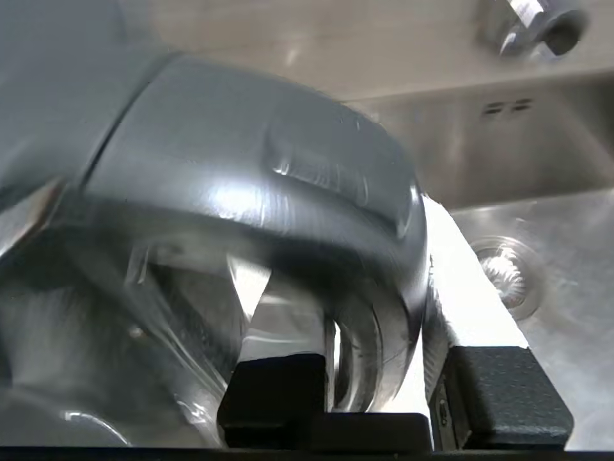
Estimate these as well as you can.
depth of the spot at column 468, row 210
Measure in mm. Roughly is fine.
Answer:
Around 551 millimetres
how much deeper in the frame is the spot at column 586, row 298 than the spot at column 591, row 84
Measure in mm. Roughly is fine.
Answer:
Around 85 millimetres
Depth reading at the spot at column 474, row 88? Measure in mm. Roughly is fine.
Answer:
Around 393 millimetres
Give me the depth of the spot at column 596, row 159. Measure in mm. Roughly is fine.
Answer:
Around 493 millimetres
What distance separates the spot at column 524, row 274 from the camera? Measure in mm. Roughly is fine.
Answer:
Around 505 millimetres
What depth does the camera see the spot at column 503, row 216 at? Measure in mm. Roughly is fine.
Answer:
Around 545 millimetres
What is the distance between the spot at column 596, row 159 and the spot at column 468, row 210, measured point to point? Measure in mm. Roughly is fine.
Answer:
Around 164 millimetres
